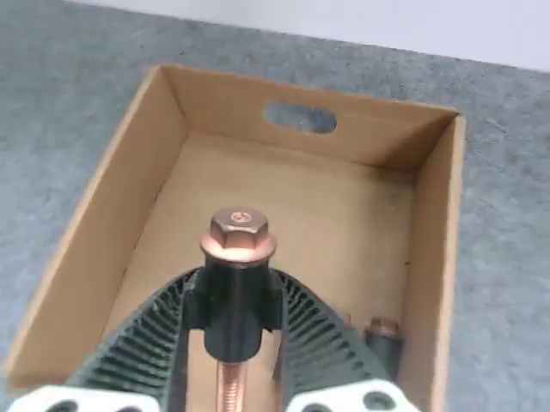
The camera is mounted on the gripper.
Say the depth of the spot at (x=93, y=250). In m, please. Close to 0.207 m.
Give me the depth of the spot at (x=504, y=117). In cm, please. Maybe 28.8 cm.
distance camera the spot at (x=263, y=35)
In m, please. I'd estimate 0.344 m.
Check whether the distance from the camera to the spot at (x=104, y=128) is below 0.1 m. No
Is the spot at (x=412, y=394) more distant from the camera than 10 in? No
